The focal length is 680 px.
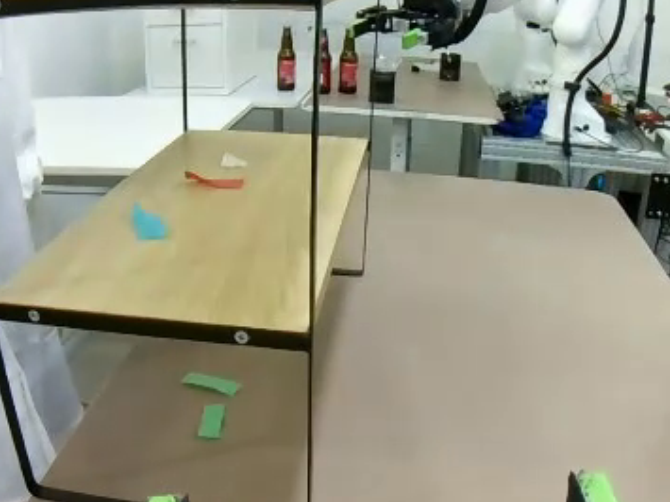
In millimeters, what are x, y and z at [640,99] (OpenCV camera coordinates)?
(1145, -584, 2367)

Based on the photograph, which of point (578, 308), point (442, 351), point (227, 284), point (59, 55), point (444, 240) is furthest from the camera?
point (59, 55)

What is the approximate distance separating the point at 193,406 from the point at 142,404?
0.145ft

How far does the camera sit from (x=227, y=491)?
463mm

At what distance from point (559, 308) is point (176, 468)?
452 millimetres

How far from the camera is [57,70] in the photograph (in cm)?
215.0

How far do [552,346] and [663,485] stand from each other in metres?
0.210

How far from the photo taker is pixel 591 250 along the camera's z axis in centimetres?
88.2

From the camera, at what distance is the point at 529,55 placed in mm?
2925

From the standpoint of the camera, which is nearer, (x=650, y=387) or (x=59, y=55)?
(x=650, y=387)

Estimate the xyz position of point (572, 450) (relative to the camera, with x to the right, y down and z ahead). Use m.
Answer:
(0.192, 0.158, 0.514)

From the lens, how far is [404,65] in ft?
8.597

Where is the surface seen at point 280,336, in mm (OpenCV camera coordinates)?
(-29, 46, 362)

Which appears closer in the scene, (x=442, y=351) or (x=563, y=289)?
(x=442, y=351)

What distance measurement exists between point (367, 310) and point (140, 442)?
0.291m

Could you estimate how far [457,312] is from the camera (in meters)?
0.714

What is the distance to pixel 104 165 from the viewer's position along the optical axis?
1149 millimetres

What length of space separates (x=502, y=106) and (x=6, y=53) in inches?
69.84

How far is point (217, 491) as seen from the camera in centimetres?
46.3

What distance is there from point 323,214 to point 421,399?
0.606 feet

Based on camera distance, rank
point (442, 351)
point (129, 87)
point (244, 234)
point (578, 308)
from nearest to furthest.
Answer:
point (244, 234)
point (442, 351)
point (578, 308)
point (129, 87)

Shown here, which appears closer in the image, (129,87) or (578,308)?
(578,308)

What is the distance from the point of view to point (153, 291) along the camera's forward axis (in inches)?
15.52
